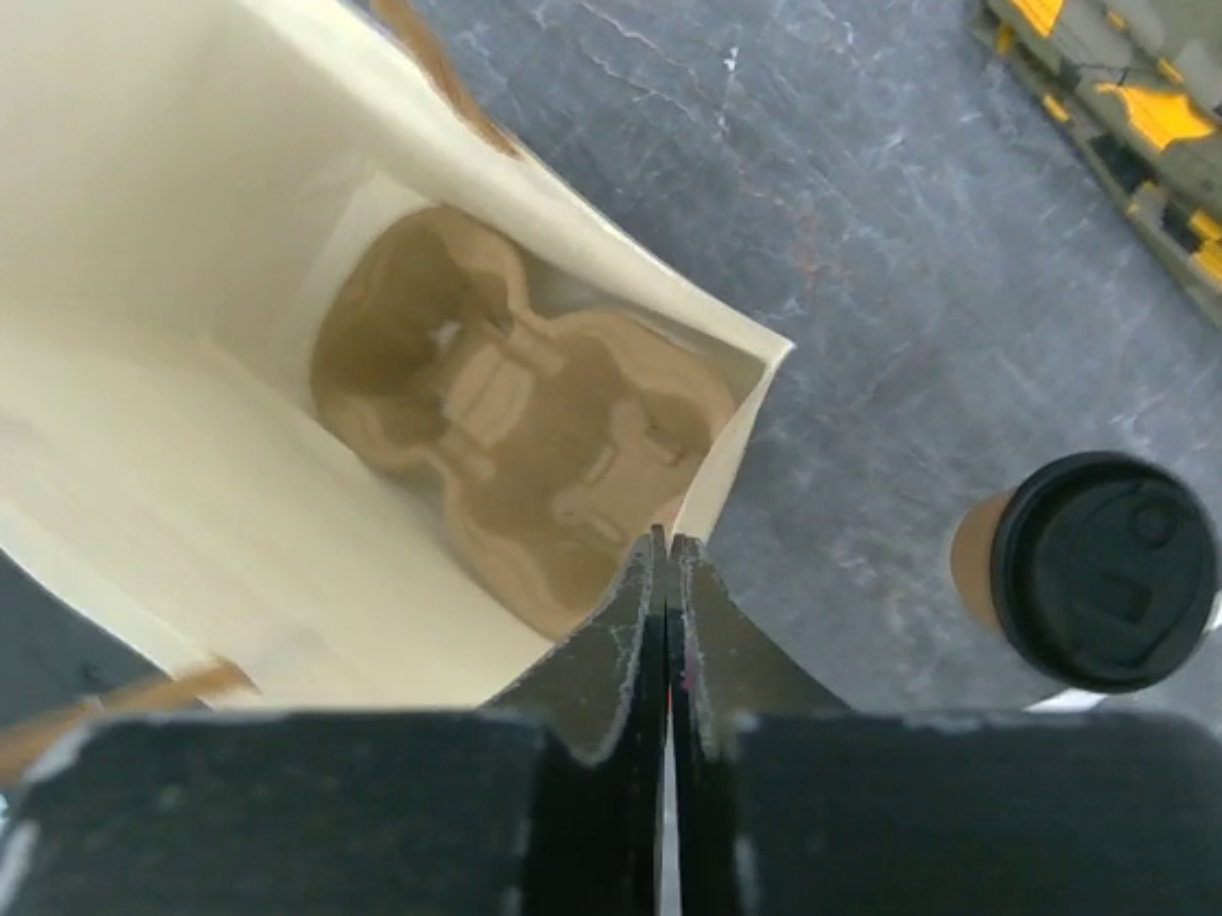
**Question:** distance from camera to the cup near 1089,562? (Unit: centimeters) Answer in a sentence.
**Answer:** The camera is separated from the cup near 1089,562 by 30.5 cm.

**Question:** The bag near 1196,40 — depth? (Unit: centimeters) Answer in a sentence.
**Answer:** The z-distance from the camera to the bag near 1196,40 is 39.6 cm.

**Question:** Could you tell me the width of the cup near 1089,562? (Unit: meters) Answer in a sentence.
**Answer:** In reality, the cup near 1089,562 is 0.086 m wide.

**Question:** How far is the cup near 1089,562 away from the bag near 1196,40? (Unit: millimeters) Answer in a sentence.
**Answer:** The cup near 1089,562 and the bag near 1196,40 are 265 mm apart.

